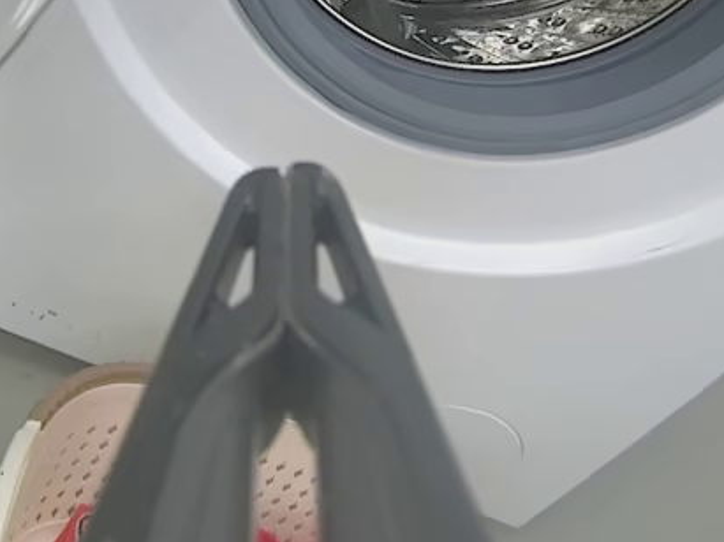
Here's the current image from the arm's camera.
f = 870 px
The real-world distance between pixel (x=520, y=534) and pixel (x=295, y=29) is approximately 20.4in.
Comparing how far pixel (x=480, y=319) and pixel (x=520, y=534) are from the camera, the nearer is pixel (x=480, y=319).
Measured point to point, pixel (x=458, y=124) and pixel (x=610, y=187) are 4.0in apart.
